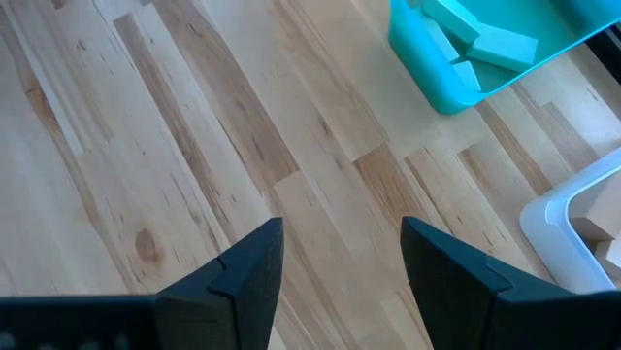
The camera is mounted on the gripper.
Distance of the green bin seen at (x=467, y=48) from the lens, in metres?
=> about 0.304 metres
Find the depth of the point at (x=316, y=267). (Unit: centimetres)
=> about 27.6 centimetres
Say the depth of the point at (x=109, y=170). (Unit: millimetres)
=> about 286 millimetres
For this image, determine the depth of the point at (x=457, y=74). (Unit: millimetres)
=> about 266 millimetres
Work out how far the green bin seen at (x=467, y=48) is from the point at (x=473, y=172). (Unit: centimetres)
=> about 12.1 centimetres
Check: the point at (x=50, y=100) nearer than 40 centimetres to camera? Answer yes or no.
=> yes
